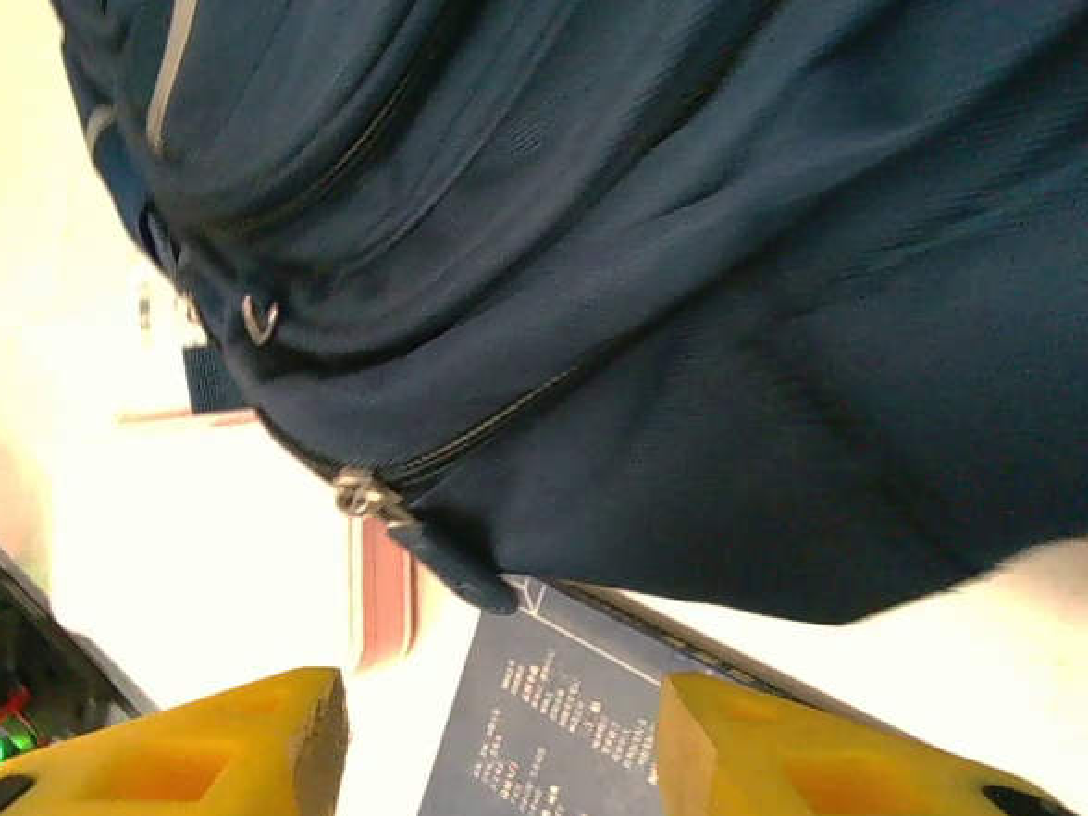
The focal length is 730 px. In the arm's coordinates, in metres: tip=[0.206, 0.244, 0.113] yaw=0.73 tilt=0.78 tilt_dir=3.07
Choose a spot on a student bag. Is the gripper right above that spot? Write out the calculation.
Student bag: at (681, 241)
Going straight down, the gripper lands at: (736, 606)
Error right in the image ≈ 0.027 m, ignoring height (the point only appears left of the landing spot because of the viewpoint)
Error up in the image ≈ 0.055 m
Image right, in the arm's axes = (cos(yaw), sin(yaw)) = (cos(0.73), sin(0.73)) = (0.745, 0.667)
Image up, in the arm's axes = (-sin(yaw), cos(yaw)) = (-0.667, 0.745)
Move = error right × image right + error up × image up = 0.027 × (0.745, 0.667) + 0.055 × (-0.667, 0.745) = (-0.017, 0.059) m
Goal = tip + move = (0.206, 0.244) + (-0.017, 0.059) = (0.189, 0.303) m
Distance to move = √((-0.017)² + 0.059²) = 0.061 m
Lined up (within 0.02 m)? 0.061 ≥ 0.02, so no
